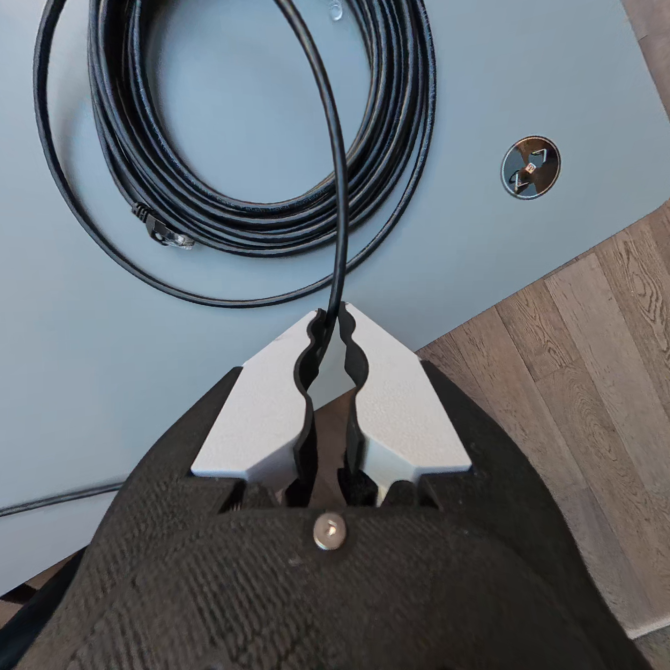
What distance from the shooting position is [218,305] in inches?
7.58

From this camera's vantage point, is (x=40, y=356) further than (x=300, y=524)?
Yes

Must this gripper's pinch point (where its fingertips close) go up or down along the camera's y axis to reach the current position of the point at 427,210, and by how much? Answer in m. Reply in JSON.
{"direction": "up", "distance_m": 0.066}

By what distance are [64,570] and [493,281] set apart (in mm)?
548

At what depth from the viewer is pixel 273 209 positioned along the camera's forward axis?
173mm

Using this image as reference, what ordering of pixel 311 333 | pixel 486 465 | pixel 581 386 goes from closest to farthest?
pixel 486 465
pixel 311 333
pixel 581 386

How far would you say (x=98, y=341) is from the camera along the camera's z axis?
8.08 inches

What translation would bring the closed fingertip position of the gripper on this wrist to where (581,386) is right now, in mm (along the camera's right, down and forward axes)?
(845, 188, 808)

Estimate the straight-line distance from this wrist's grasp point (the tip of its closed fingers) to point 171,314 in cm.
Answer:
12.3

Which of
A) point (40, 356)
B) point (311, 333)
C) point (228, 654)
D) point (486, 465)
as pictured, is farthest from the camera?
point (40, 356)

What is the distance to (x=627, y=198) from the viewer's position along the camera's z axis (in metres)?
0.172

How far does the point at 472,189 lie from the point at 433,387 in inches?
5.90

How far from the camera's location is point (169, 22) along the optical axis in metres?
0.164

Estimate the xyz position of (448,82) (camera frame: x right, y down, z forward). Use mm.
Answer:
(66, -148, 164)

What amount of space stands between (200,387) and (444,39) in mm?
268

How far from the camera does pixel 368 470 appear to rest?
0.238 feet

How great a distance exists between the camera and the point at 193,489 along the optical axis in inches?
2.37

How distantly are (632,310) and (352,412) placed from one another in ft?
4.151

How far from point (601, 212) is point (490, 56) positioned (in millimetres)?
114

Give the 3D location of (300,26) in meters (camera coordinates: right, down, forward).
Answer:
(-0.014, -0.127, 0.115)

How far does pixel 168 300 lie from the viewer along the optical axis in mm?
198

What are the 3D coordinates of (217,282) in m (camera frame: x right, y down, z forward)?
(-0.081, -0.036, 0.193)

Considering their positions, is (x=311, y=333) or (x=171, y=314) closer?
(x=311, y=333)

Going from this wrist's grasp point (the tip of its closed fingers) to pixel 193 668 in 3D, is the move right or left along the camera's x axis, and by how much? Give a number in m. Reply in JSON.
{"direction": "left", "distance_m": 0.017}

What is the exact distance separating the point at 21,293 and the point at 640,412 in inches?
59.90

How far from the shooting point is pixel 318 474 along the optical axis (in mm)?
1082
